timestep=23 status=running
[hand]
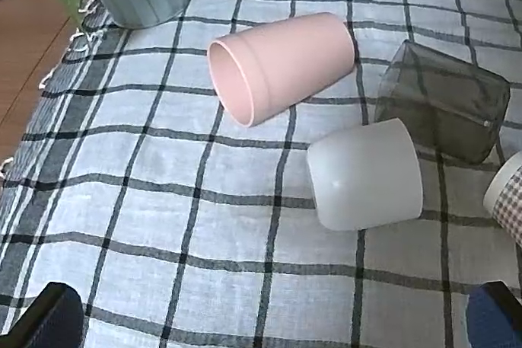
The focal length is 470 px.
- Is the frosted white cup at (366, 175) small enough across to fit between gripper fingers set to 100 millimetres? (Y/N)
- Y
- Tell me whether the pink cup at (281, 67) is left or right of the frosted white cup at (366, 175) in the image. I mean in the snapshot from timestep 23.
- left
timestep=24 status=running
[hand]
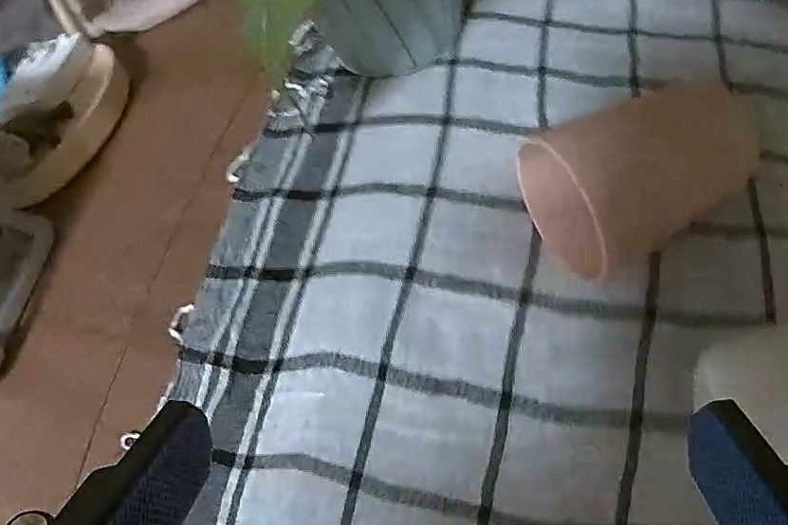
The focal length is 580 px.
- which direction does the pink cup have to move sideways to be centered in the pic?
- left
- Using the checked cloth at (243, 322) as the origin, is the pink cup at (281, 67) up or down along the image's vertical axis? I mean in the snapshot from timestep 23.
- up
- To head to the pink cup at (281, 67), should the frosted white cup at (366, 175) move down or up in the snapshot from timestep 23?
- up
